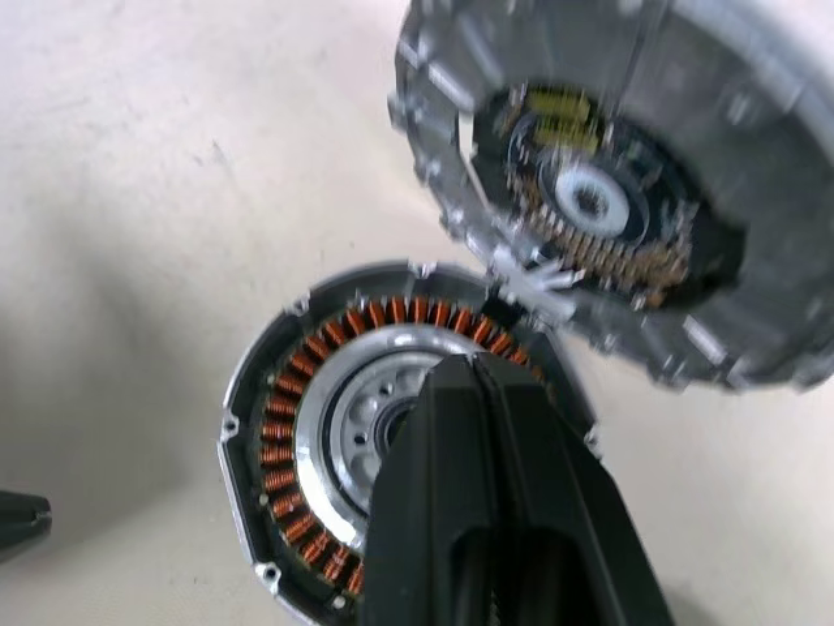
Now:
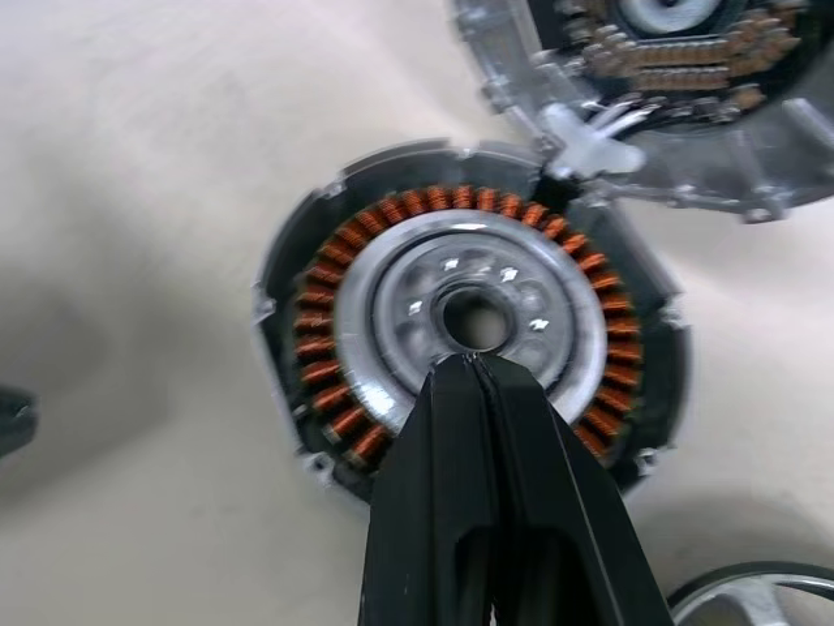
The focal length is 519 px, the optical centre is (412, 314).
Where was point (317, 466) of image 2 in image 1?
[269, 573]
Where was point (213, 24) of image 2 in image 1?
[207, 89]
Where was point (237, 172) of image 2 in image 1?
[223, 253]
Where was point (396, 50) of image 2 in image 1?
[381, 123]
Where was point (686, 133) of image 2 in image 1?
[607, 303]
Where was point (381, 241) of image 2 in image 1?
[341, 356]
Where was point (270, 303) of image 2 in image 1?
[238, 419]
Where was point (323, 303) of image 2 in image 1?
[286, 414]
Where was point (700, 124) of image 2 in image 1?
[618, 301]
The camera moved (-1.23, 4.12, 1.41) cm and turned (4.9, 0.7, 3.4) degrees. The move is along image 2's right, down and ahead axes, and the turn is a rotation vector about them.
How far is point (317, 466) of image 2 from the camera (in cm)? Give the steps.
Match in image 1: (269, 573)
Lens distortion: small
Corrected for the turn = (269, 573) rotated by (-4.9, -0.7, -3.4) degrees = (273, 641)
Parallax in y = 641 - 466 = 175 px
Pixels from centre = 641 - 314 = 327 px
Depth = (focal length · move down - pixels from centre · move ahead) / parallax = (519 · 4.12 - 327 · 1.41) / 175 = (2138.28 - 461.07) / 175 = 1677.21 / 175 = 9.6 cm
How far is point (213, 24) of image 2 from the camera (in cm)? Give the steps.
Match in image 1: (207, 89)
Lens distortion: small
Corrected for the turn = (207, 89) rotated by (-4.9, -0.7, -3.4) degrees = (195, 151)
Parallax in y = 151 - 24 = 127 px
Pixels from centre = 151 - 314 = -163 px
Depth = (focal length · move down - pixels from centre · move ahead) / parallax = (519 · 4.12 - (-163) · 1.41) / 127 = (2138.28 - (-229.83)) / 127 = 2368.11 / 127 = 18.6 cm
